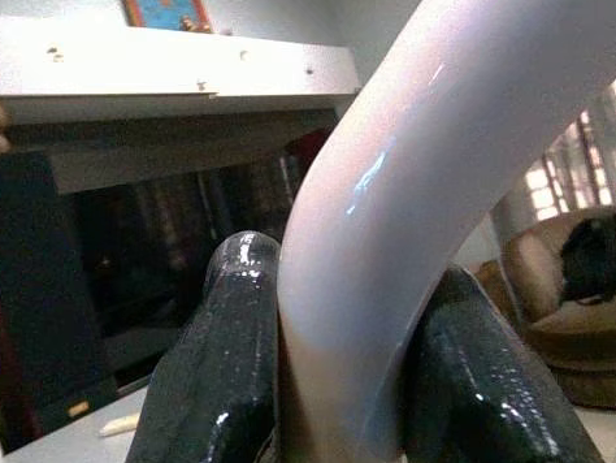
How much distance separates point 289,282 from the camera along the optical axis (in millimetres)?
70

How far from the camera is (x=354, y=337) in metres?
0.065

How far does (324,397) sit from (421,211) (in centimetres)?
2.7

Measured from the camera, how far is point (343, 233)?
0.211 ft

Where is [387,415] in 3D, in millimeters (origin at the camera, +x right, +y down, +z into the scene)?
(10, 24, 69)

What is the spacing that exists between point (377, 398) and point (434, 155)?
3.1 cm

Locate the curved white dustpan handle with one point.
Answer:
(462, 111)

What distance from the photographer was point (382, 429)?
70mm

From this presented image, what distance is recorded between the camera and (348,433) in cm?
6.9

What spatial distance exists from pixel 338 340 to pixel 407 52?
0.120 ft

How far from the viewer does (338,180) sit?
66 mm

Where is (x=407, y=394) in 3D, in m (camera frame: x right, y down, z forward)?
(0.013, 0.021, 0.069)

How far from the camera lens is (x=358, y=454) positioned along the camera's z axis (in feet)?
0.231

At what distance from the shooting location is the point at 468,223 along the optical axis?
6.5 centimetres
